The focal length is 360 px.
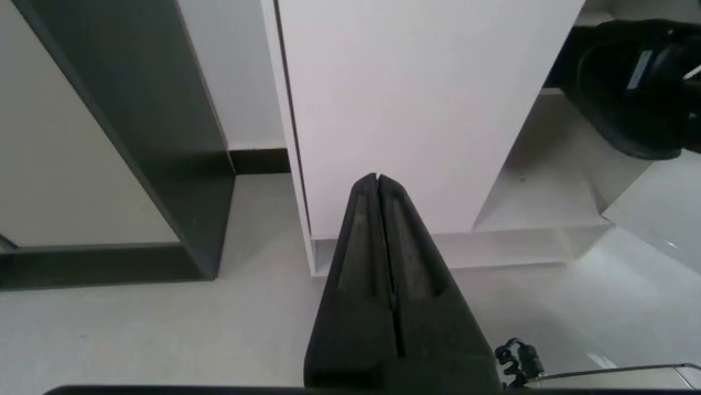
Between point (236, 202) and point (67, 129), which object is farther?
point (236, 202)

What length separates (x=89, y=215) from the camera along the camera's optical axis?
0.356 m

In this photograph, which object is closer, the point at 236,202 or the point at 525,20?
the point at 525,20

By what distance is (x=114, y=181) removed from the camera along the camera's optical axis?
320 millimetres

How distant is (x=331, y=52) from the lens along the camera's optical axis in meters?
0.233

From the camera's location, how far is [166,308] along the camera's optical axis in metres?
0.468

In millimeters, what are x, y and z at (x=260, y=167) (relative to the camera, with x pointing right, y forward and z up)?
(-146, 588, 49)

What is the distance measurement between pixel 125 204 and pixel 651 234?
55.1 centimetres

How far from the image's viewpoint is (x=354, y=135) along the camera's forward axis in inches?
11.38

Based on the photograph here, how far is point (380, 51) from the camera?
0.767 ft

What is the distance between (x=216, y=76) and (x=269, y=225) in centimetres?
21.8

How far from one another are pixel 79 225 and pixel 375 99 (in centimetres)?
33.2

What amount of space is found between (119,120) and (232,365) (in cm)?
30.4

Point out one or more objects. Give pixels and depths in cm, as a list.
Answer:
- floor (162, 329): 45.3 cm

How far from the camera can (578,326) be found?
463 millimetres

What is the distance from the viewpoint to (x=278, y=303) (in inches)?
18.65

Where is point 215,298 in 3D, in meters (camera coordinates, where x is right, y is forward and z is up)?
(-0.180, 0.477, -0.134)
